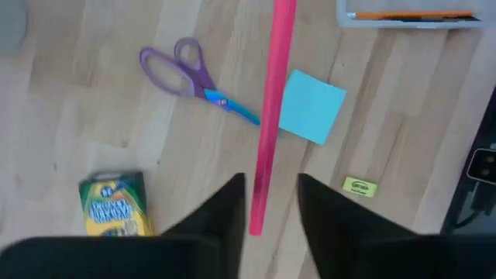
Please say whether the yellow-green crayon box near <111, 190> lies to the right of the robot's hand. no
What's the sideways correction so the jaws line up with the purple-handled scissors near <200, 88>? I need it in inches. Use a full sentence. I need to move sideways to line up with the purple-handled scissors near <200, 88>, and the move is 3.0 in left.
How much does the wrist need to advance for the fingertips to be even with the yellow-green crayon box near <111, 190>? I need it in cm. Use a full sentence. The gripper's remaining advance to be level with the yellow-green crayon box near <111, 190> is 17.4 cm.
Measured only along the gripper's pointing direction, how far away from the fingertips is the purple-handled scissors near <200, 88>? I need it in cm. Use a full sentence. Measured along the approach axis, the fingertips are short of the purple-handled scissors near <200, 88> by 23.1 cm.
